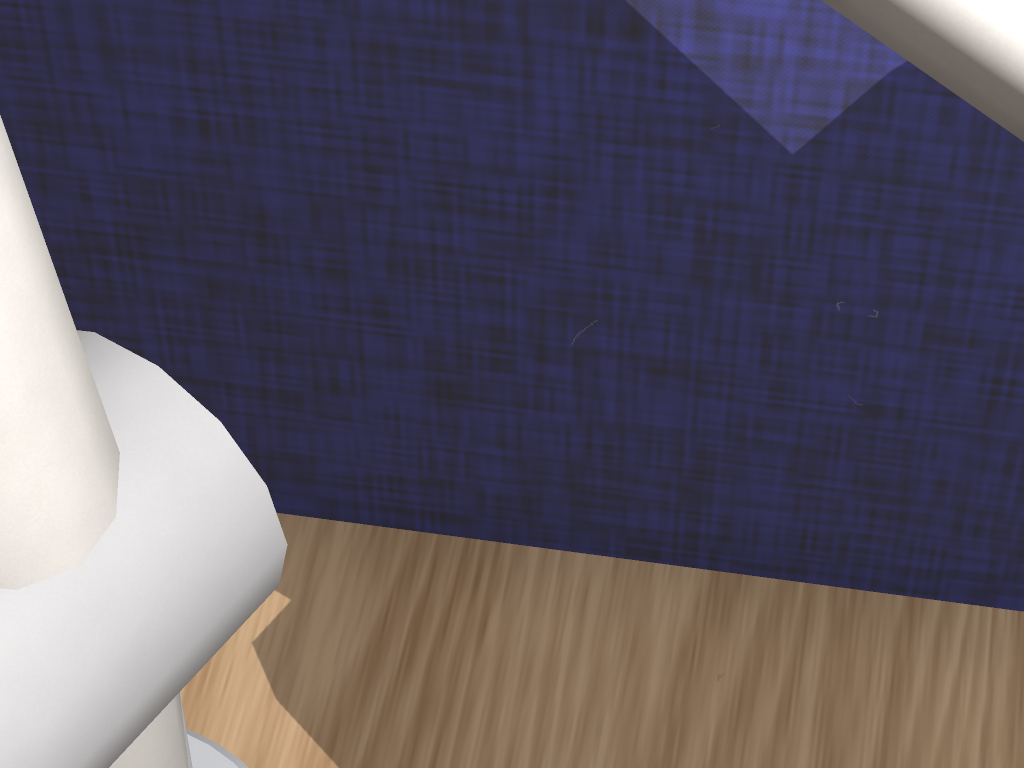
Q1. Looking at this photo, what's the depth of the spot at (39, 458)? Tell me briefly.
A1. Roughly 0.681m from the viewpoint.

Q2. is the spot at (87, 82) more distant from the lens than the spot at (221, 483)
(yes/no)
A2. yes

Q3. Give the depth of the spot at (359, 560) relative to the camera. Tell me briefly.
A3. Somewhere near 1.000m.

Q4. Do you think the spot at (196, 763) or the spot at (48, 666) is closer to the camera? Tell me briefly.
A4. Closer: the spot at (48, 666)

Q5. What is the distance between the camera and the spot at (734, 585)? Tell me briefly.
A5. Around 0.992m.

